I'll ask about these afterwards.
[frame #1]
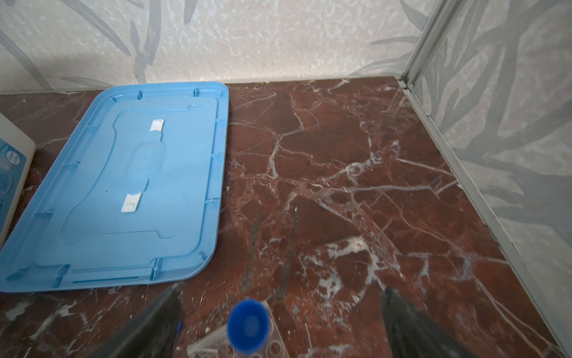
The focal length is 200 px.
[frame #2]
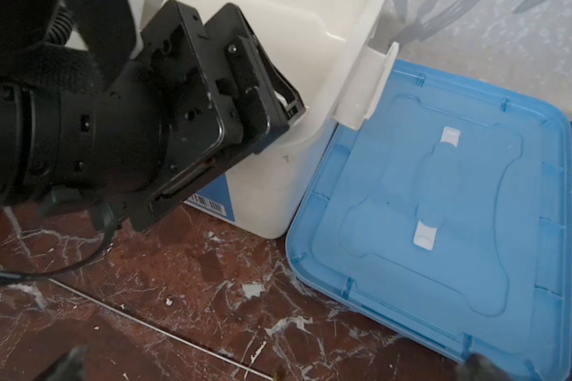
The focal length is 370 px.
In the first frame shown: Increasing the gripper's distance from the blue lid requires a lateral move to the right.
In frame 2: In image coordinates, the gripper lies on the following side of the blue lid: left.
